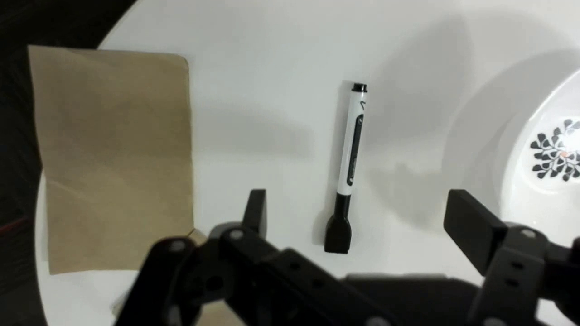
Input: Please verify whether the lens is less than 20 cm from the spot at column 461, row 283.
A) Yes B) No
Output: A) Yes
Input: The spot at column 236, row 126 — depth?
A) 2.2 cm B) 10.3 cm C) 4.7 cm D) 22.3 cm
Output: D) 22.3 cm
Input: Estimate the real-world distance between the marker at column 349, row 168 and the spot at column 57, row 116.
A) 11.0 cm B) 19.9 cm
Output: B) 19.9 cm
Input: If I'm looking through this camera, how far away is the spot at column 57, row 116?
A) 22.3 cm B) 14.5 cm C) 34.2 cm
Output: A) 22.3 cm
